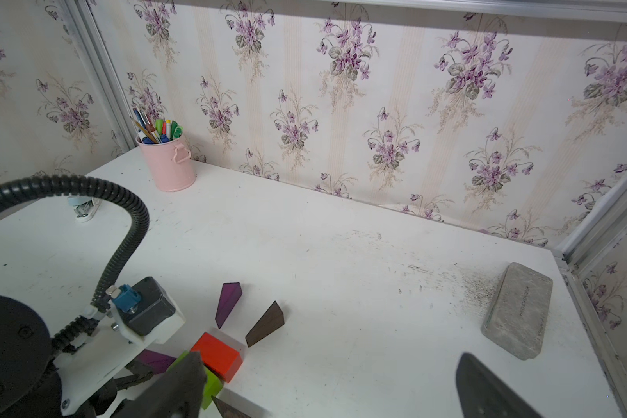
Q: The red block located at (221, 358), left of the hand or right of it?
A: left
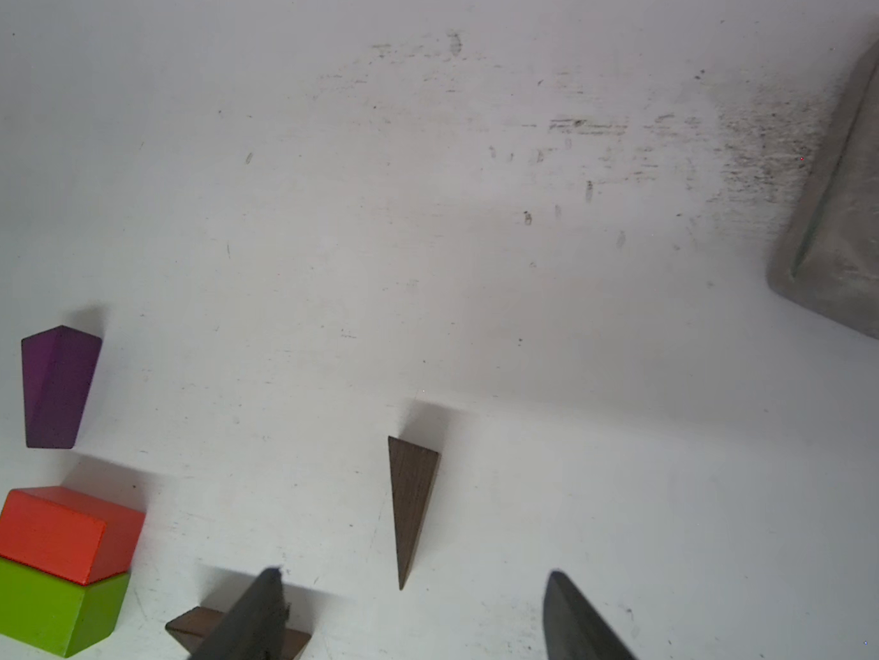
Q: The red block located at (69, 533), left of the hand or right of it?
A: left
